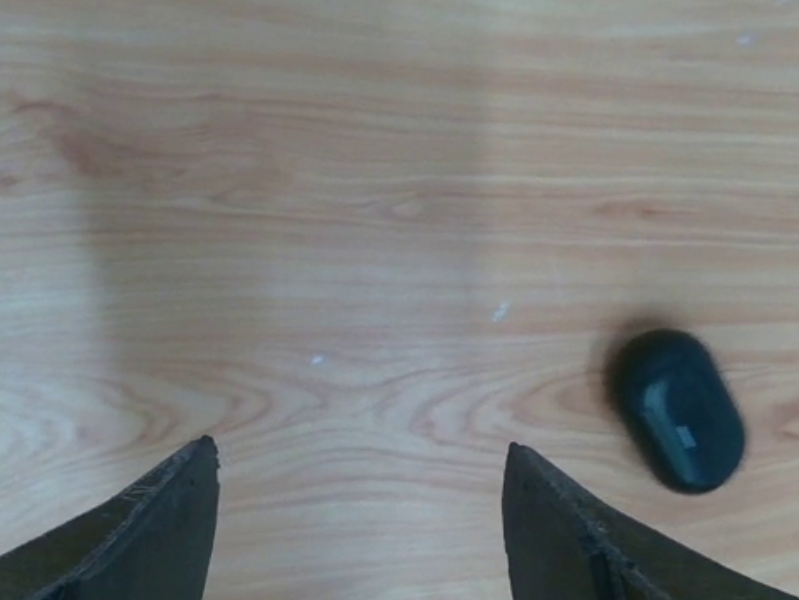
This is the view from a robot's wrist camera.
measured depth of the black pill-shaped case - 25.0 centimetres
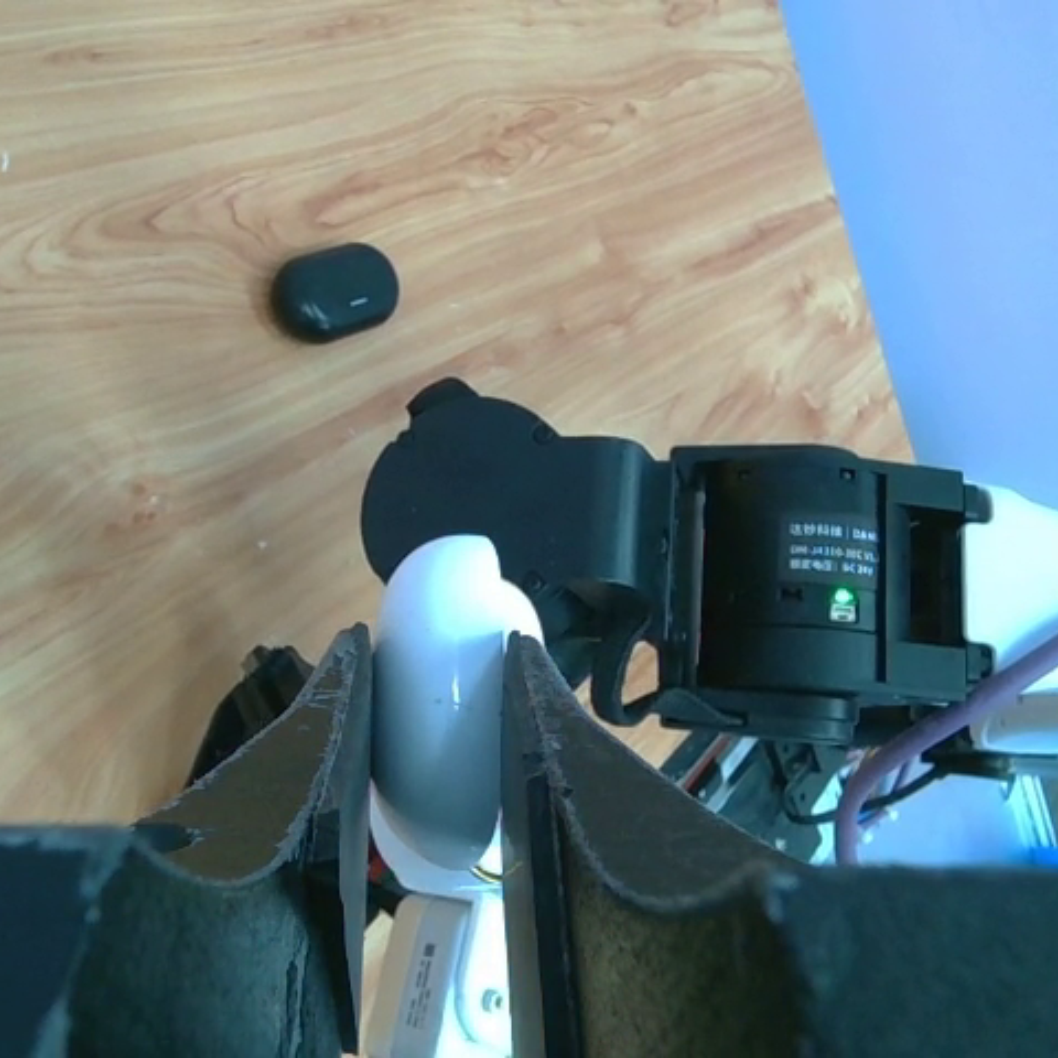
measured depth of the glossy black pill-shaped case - 41.7 centimetres
